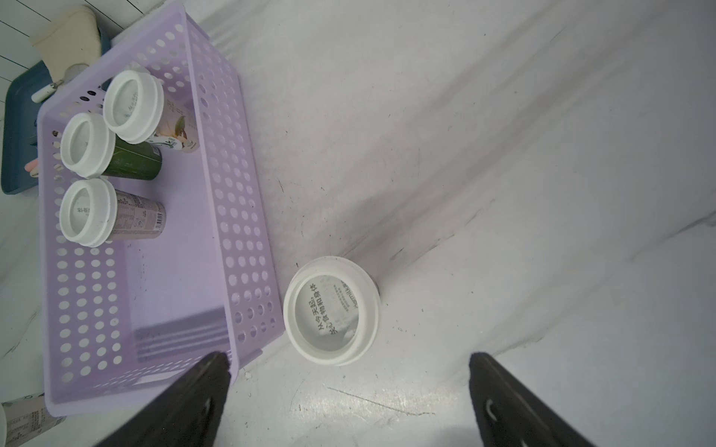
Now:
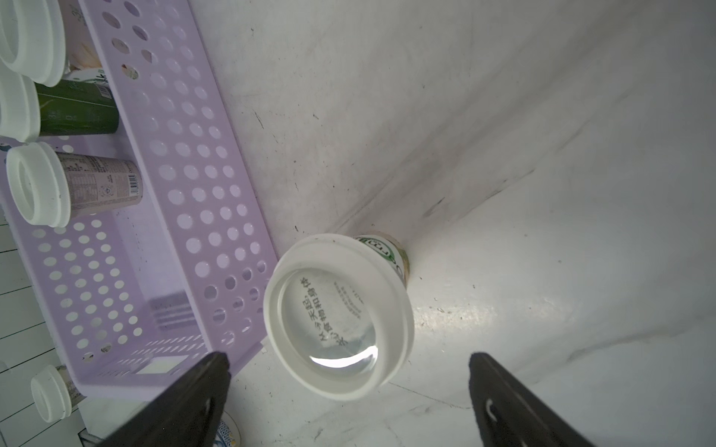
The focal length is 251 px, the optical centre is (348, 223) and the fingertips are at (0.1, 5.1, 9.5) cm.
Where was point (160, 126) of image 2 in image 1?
[219, 165]
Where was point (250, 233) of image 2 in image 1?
[262, 264]
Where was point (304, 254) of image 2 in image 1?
[315, 267]
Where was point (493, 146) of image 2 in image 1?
[432, 219]
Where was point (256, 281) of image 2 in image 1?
[262, 300]
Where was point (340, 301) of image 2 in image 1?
[336, 298]
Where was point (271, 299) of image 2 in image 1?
[290, 298]
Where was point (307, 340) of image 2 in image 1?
[309, 330]
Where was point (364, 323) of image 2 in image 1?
[350, 315]
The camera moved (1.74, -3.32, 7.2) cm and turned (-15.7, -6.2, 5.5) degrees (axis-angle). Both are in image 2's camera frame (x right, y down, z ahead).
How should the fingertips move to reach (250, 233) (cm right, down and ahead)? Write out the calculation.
Same point in image 1: (262, 264)
Lens distortion: small
Corrected for the turn = (262, 264) rotated by (15.7, 6.2, -5.5) degrees = (293, 201)
Disparity in x = 293 − 250 = 43 px
Pixels from centre = 293 − 348 = -55 px
Depth = (focal length × move right − pixels from centre × move ahead) / disparity = (251 × 1.74 − (-55) × 7.2) / 43 = (436.74 − (-396)) / 43 = 832.74 / 43 = 19.4 cm
Right of the camera = (x − centre x) × depth / focal length = (250 − 348) × 19.4 / 251 = -7.6 cm
Down from the camera = (y − centre y) × depth / focal length = (233 − 223) × 19.4 / 251 = 0.8 cm
Offset = (right, down, depth) − fingertips = (-7.6, 0.8, 19.4) − (0.1, 5.1, 9.5) = (-7.7, -4.3, 9.9) cm
Between the fingers? no
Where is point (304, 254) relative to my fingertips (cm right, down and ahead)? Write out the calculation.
Same point in image 1: (315, 267)
Lens distortion: small
Corrected for the turn = (315, 267) rotated by (15.7, 6.2, -5.5) degrees = (344, 199)
Disparity in y = 199 − 254 = -55 px
Pixels from centre = 199 − 223 = -24 px
Depth = (focal length × move down − pixels from centre × move ahead) / disparity = (251 × (-3.32) − (-24) × 7.2) / (-55) = (-833.32 − (-172.8)) / (-55) = -660.52 / (-55) = 12.0 cm
Right of the camera = (x − centre x) × depth / focal length = (304 − 348) × 12.0 / 251 = -2.1 cm
Down from the camera = (y − centre y) × depth / focal length = (254 − 223) × 12.0 / 251 = 1.5 cm
Offset = (right, down, depth) − fingertips = (-2.1, 1.5, 12.0) − (0.1, 5.1, 9.5) = (-2.2, -3.6, 2.5) cm
Between the fingers? no
